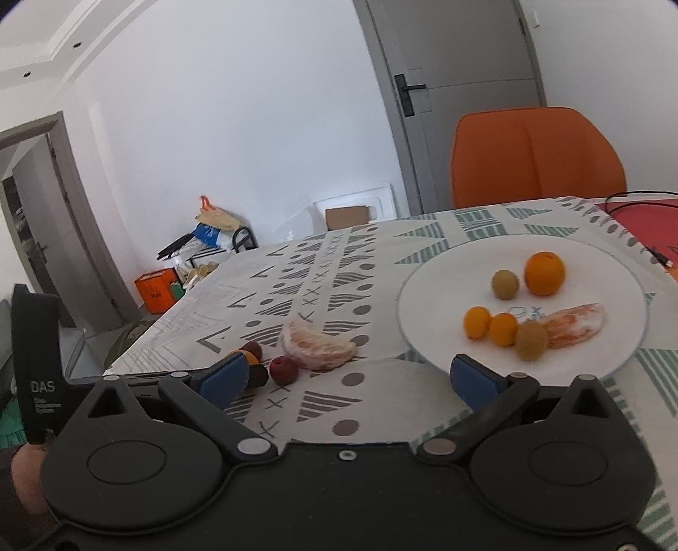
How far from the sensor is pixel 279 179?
1.787m

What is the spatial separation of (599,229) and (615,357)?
0.265 meters

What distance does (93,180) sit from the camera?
1893 millimetres

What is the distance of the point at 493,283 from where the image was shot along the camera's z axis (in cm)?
26.6

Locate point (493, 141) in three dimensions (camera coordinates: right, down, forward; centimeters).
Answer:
(35.2, -33.4, 65.3)

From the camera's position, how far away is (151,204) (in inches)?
79.31

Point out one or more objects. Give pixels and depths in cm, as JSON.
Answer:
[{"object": "red fruit", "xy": [284, 370], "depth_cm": 25.1}, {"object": "pomelo wedge", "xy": [317, 349], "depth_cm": 25.9}, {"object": "plate", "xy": [428, 304], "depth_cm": 25.8}]

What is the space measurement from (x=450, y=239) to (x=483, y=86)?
142.3cm

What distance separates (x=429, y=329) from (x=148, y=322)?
2.704 meters

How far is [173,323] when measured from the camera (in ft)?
1.372

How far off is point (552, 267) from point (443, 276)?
103mm

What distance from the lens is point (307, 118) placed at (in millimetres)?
1577

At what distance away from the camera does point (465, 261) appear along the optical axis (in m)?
0.296

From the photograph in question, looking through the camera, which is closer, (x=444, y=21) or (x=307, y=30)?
(x=444, y=21)

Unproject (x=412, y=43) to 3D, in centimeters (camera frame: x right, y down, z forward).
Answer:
(33.1, -121.5, 126.3)

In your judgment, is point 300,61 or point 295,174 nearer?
point 300,61

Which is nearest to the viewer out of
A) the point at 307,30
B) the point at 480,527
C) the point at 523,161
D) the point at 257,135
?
the point at 480,527

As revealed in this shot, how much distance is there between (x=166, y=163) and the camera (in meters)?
1.837
